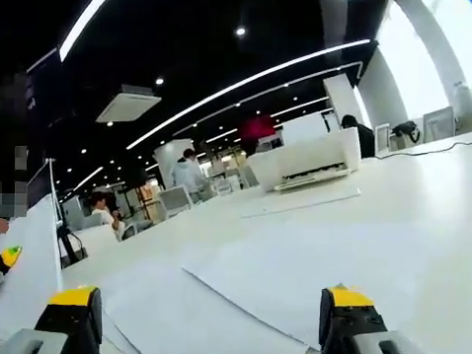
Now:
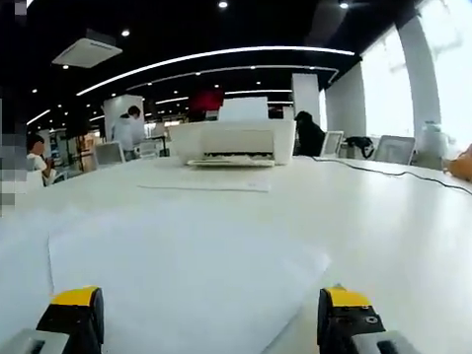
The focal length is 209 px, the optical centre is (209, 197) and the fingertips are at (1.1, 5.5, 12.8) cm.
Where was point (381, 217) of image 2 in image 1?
[447, 194]
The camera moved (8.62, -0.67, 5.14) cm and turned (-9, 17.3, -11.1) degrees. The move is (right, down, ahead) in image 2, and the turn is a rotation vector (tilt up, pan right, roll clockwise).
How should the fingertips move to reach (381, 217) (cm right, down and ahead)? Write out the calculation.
Same point in image 1: (447, 194)
Lens distortion: too large to triangulate
Depth ≈ 21.8 cm
Right of the camera ≈ 24.1 cm
Down from the camera ≈ 2.9 cm
Offset = (right, down, depth) - fingertips = (24.1, 2.9, 21.8) - (1.1, 5.5, 12.8) = (23.0, -2.6, 9.0) cm
Would the fingertips close on that exact spot? no
